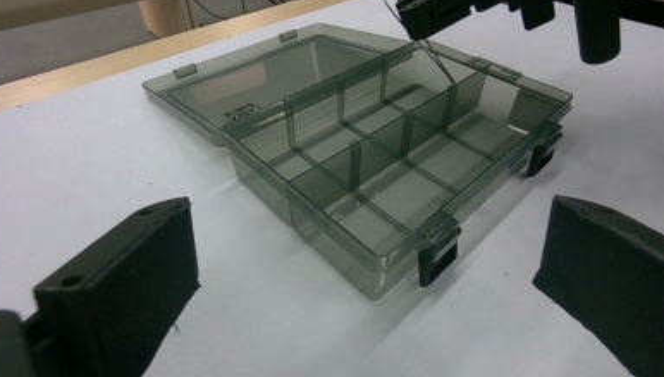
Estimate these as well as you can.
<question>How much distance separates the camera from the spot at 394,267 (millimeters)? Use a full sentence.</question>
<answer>Looking through the camera, the spot at 394,267 is about 172mm away.</answer>
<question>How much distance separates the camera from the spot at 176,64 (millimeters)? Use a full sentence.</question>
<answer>Looking through the camera, the spot at 176,64 is about 364mm away.</answer>
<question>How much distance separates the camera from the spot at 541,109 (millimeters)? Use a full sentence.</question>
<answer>Looking through the camera, the spot at 541,109 is about 266mm away.</answer>
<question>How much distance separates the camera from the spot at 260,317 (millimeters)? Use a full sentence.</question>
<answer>Looking through the camera, the spot at 260,317 is about 183mm away.</answer>
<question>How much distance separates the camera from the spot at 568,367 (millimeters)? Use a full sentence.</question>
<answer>Looking through the camera, the spot at 568,367 is about 167mm away.</answer>
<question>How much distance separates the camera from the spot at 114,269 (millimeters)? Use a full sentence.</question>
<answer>Looking through the camera, the spot at 114,269 is about 65mm away.</answer>
